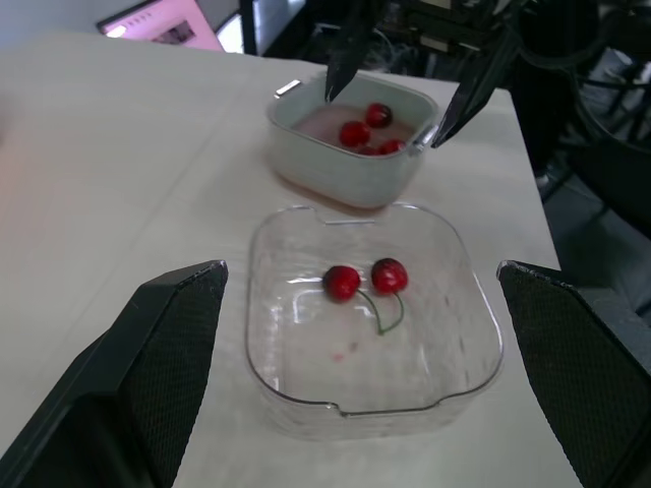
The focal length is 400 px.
**Estimate the cherry seen at column 390, row 277's real width, not how big it looks in the image.**
approx. 3.0 cm

